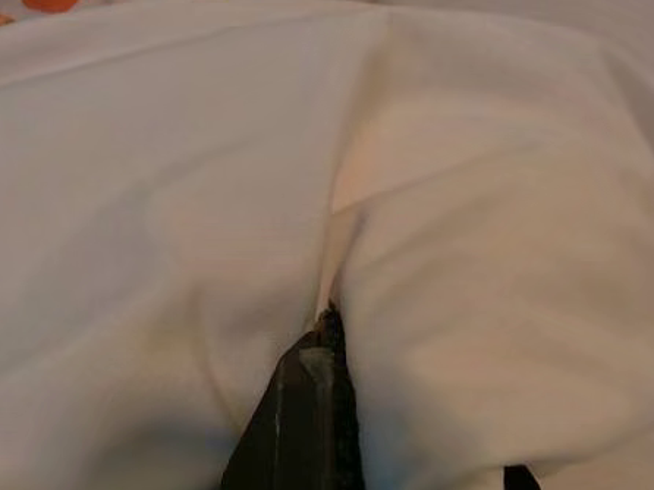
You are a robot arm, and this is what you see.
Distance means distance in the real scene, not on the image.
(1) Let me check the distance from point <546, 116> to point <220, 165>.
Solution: ~7.8 centimeters
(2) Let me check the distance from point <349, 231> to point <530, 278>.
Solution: ~3.0 centimeters
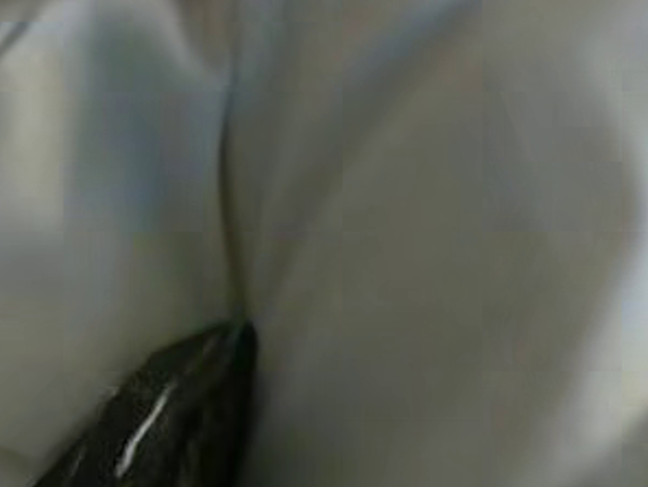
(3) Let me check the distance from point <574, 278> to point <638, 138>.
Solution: ~1.8 centimeters
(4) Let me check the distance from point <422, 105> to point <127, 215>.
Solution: ~4.3 centimeters
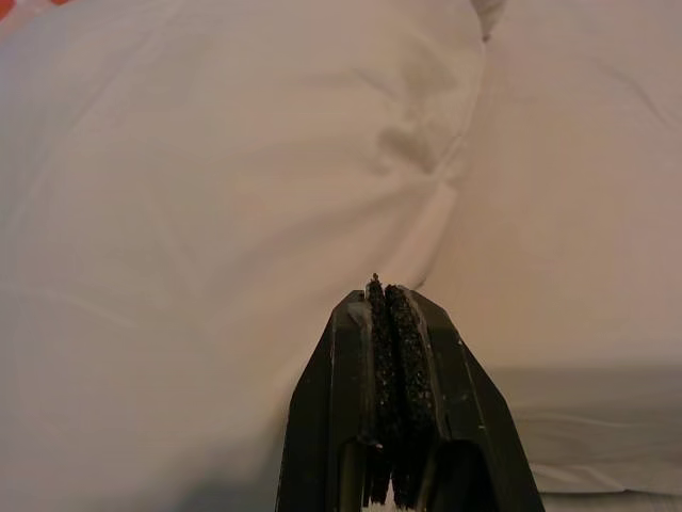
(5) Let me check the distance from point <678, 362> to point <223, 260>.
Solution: ~30.8 centimeters
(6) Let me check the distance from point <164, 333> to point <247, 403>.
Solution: ~3.7 centimeters
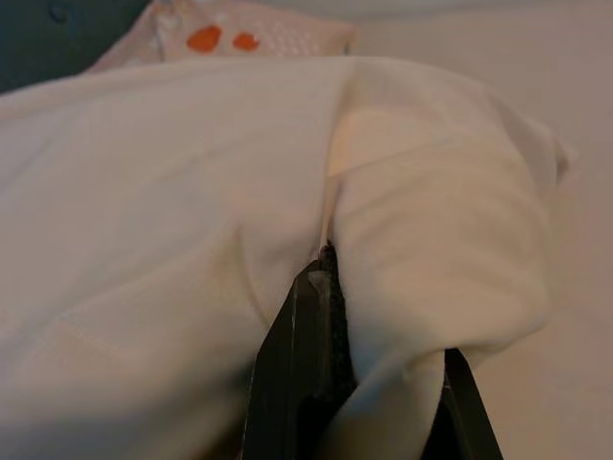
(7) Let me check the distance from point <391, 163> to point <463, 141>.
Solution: ~3.4 centimeters
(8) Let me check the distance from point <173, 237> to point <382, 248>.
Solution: ~5.0 centimeters
